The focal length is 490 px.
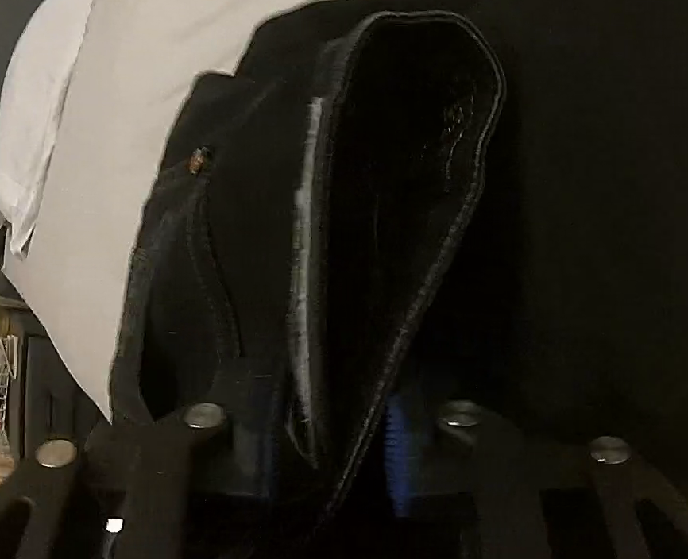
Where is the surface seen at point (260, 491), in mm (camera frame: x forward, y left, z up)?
(70, 12, -33)

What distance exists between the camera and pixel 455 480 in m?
0.072

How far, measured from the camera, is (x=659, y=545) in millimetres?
57

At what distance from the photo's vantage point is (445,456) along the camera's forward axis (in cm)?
7.7

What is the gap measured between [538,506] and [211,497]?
49 mm

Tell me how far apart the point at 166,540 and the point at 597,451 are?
2.75 inches

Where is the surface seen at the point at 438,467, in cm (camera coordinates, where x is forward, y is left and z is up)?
(7.5, -1.5, -3.1)

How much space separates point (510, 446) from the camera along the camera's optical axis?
75mm

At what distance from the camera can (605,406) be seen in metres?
0.109

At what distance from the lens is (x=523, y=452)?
0.073 m

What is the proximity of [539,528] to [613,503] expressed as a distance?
1.5 cm

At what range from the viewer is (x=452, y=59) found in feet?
0.392

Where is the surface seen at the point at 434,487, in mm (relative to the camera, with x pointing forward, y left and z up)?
(71, -14, -33)

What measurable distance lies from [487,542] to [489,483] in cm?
1.2

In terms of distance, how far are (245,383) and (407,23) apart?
9.3cm

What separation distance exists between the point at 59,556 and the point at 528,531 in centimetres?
6.5

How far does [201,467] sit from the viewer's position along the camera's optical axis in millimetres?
74

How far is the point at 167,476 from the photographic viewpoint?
0.218 ft
